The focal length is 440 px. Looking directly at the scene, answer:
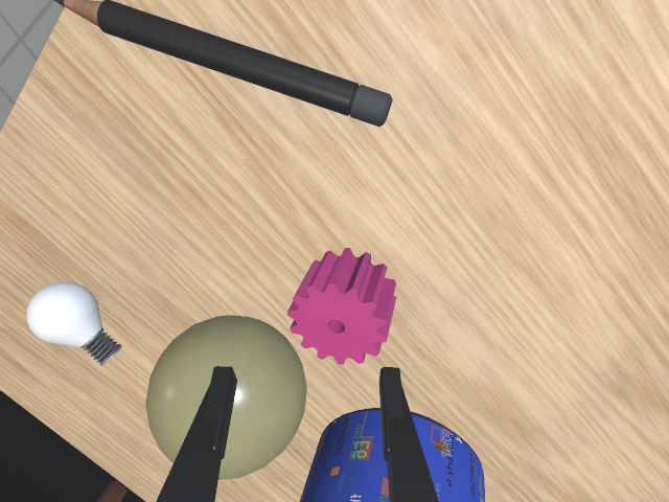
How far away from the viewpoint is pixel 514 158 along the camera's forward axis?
12.1 cm

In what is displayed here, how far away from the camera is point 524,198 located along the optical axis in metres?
0.126

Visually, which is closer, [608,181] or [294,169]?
[608,181]

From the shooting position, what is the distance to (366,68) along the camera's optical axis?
0.391 ft

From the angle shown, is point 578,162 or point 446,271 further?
point 446,271

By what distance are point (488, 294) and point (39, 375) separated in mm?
245

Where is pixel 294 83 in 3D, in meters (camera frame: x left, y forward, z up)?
(0.011, 0.117, 0.045)

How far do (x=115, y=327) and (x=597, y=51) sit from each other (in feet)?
0.693

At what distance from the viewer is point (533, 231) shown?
0.428ft

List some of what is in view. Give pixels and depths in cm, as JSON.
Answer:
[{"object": "ball", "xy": [257, 392], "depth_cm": 13.8}, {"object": "bulb", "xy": [70, 320], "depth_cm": 17.8}, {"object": "pen", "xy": [236, 60], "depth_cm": 11.8}, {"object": "gear", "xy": [344, 304], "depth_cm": 13.5}]

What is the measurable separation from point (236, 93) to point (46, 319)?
12.1cm

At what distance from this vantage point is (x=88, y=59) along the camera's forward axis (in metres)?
0.139

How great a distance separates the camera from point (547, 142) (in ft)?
0.384

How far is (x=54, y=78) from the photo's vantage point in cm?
14.5

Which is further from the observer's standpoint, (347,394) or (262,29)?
(347,394)

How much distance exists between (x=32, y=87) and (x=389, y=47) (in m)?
0.123

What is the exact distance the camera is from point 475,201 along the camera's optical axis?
13.0 centimetres

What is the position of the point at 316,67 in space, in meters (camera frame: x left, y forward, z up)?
(0.005, 0.122, 0.051)
